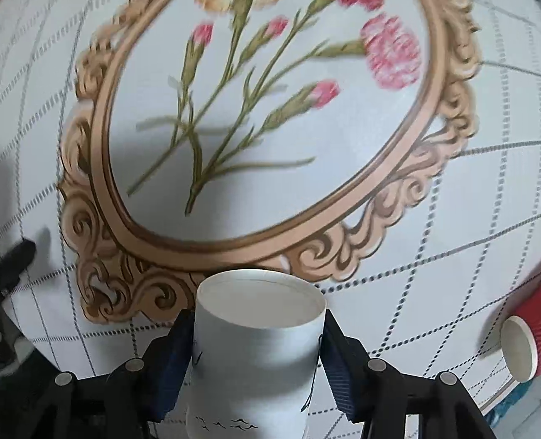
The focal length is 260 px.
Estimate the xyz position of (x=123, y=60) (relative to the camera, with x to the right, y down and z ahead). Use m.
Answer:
(-0.093, -0.109, 0.124)

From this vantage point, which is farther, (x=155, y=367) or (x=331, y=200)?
(x=331, y=200)

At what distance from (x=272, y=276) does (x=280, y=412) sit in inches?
2.58

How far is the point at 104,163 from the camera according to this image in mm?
141

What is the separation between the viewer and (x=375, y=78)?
121 millimetres

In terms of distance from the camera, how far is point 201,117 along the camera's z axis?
133mm

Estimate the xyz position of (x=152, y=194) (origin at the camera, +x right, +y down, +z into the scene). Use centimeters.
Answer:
(-7.2, -1.7, 14.4)

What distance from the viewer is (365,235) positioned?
0.141 meters

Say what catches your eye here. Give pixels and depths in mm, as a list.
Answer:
- flower medallion (257, 121): 132 mm
- white cup (257, 366): 79 mm
- table (444, 200): 131 mm

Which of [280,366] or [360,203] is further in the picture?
[360,203]

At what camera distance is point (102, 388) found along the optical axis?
5.3 centimetres

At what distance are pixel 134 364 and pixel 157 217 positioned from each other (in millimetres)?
99

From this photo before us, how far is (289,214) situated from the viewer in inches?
5.57

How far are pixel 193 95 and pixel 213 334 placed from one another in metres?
0.125

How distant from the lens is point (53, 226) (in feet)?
0.501

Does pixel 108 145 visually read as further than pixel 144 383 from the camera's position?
Yes

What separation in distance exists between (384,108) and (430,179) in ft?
0.163

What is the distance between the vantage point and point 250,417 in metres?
0.081
